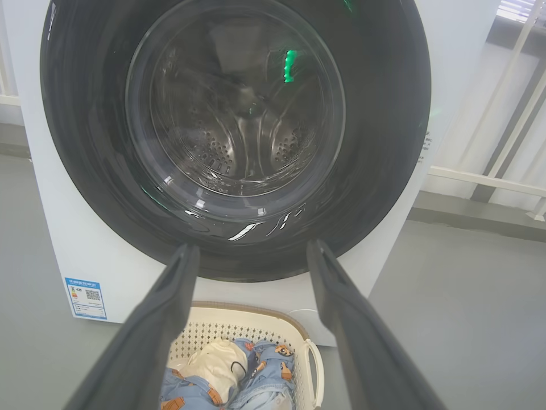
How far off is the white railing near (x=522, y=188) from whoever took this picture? 145.7 cm
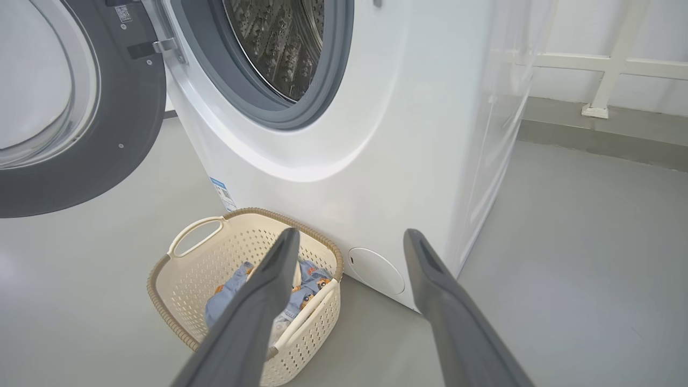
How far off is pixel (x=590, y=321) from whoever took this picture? 41.8 cm
